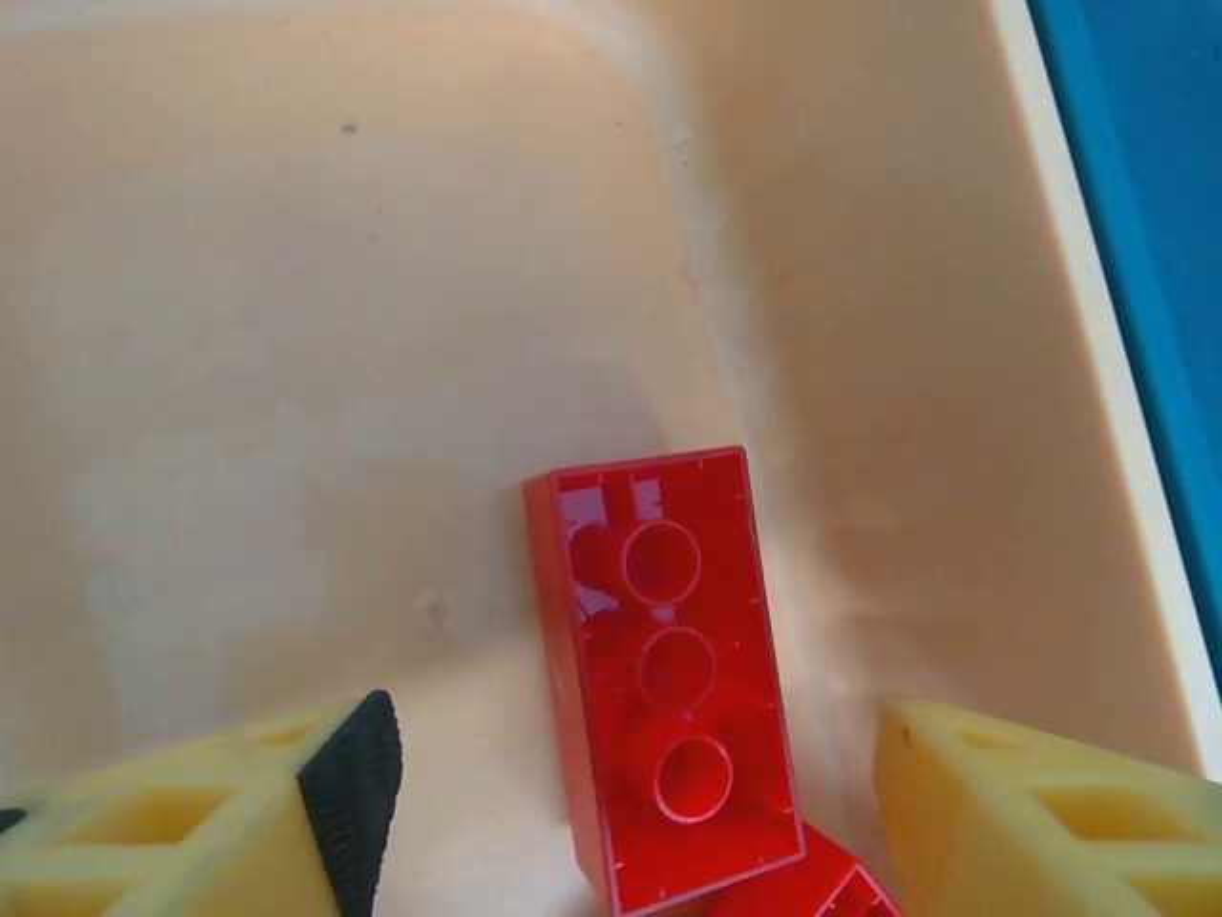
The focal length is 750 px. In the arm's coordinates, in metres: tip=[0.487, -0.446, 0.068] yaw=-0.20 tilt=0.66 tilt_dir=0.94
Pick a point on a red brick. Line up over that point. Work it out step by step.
Red brick: pixel (669, 669)
Going straight down, the gripper lands at: (596, 717)
Error right in the picture ≈ 0.010 m
Error up in the picture ≈ 0.007 m
Picture right, in the arm's axes = (cos(yaw), sin(yaw)) = (cos(-0.20), sin(-0.20)) = (0.980, -0.199)
Picture up, in the arm's axes = (-sin(yaw), cos(yaw)) = (0.199, 0.980)
Move = error right · picture right + error up · picture up = 0.010 · (0.980, -0.199) + 0.007 · (0.199, 0.980) = (0.011, 0.005) m
Target = tip + move = (0.487, -0.446) + (0.011, 0.005) = (0.498, -0.441) m
Distance to move = √(0.011² + 0.005²) = 0.012 m
Lined up already (within 0.02 m)? 0.012 < 0.02, so yes
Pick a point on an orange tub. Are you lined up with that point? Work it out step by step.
Orange tub: pixel (287, 381)
Going straight down, the gripper lands at: (596, 717)
Error right in the picture ≈ -0.046 m
Error up in the picture ≈ 0.050 m
Picture right, in the arm's axes = (cos(yaw), sin(yaw)) = (cos(-0.20), sin(-0.20)) = (0.980, -0.199)
Picture up, in the arm's axes = (-sin(yaw), cos(yaw)) = (0.199, 0.980)
Move = error right · picture right + error up · picture up = -0.046 · (0.980, -0.199) + 0.050 · (0.199, 0.980) = (-0.035, 0.058) m
Target = tip + move = (0.487, -0.446) + (-0.035, 0.058) = (0.452, -0.388) m
Distance to move = √((-0.035)² + 0.058²) = 0.068 m
Lined up (within 0.02 m)? 0.068 ≥ 0.02, so no
